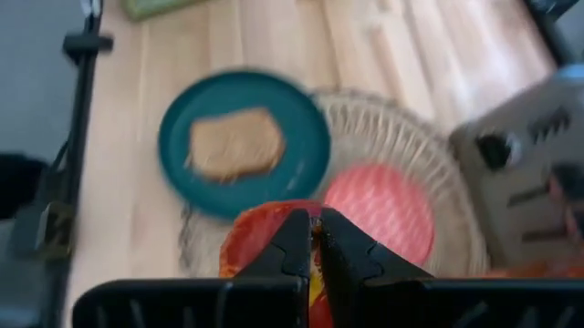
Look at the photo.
Side to side, the width of the toast slice at [238, 145] is about 110 mm.
Judging by eye, the toast slice at [238, 145] is 354 mm from the camera.
